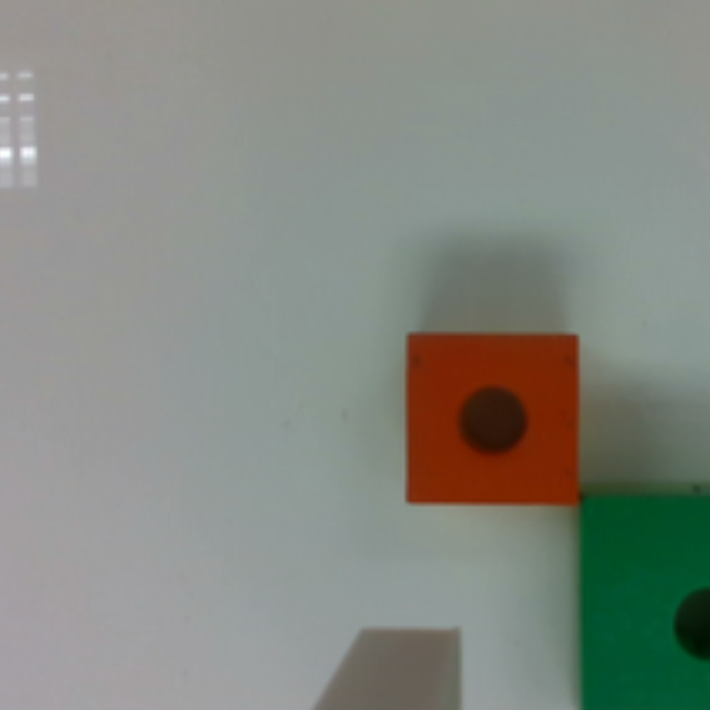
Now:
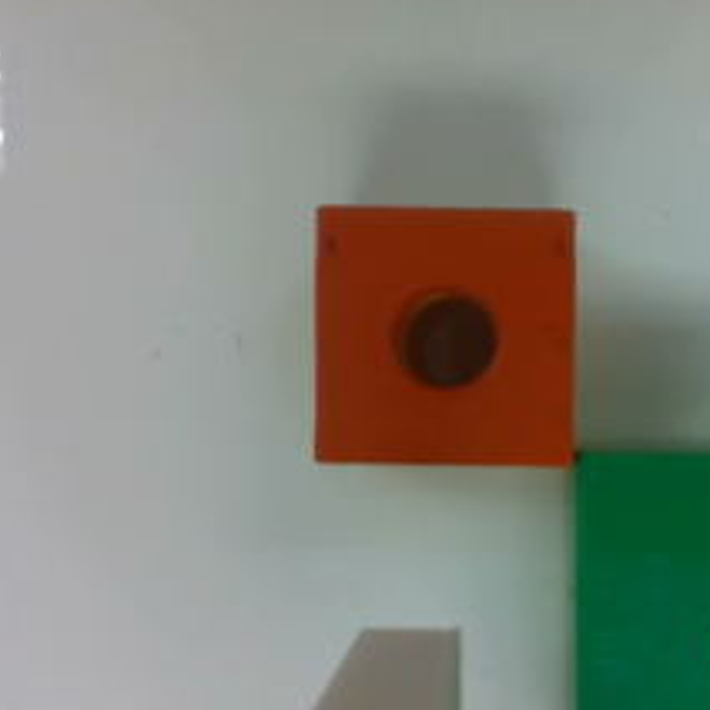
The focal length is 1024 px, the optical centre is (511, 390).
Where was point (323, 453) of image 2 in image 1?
[412, 497]
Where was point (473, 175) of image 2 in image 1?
[507, 296]
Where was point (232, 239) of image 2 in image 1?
[339, 342]
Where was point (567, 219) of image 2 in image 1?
[573, 340]
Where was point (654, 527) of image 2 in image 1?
[632, 545]
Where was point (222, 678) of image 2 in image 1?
[334, 649]
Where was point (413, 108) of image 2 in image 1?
[464, 250]
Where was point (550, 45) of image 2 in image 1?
[560, 204]
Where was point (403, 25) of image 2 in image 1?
[457, 192]
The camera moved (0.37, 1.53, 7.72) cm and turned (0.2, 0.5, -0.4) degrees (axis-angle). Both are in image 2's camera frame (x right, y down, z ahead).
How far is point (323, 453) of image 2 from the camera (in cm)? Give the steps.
Same point in image 1: (412, 497)
Lens distortion: small
Corrected for the turn = (412, 497) rotated by (-0.2, -0.5, 0.4) degrees = (402, 500)
Parallax in x = 402 - 323 = 79 px
Pixels from centre = 402 - 511 = -109 px
Depth = (focal length * move right - pixels from centre * move ahead) / parallax = (1024 * 0.37 - (-109) * 7.72) / 79 = (378.88 - (-841.48)) / 79 = 1220.36 / 79 = 15.4 cm
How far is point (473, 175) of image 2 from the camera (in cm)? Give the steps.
Same point in image 1: (507, 296)
Lens distortion: small
Corrected for the turn = (507, 296) rotated by (-0.2, -0.5, 0.4) degrees = (499, 300)
Parallax in y = 300 - 175 = 125 px
Pixels from centre = 300 - 390 = -90 px
Depth = (focal length * move down - pixels from centre * move ahead) / parallax = (1024 * 1.53 - (-90) * 7.72) / 125 = (1566.72 - (-694.8)) / 125 = 2261.52 / 125 = 18.1 cm
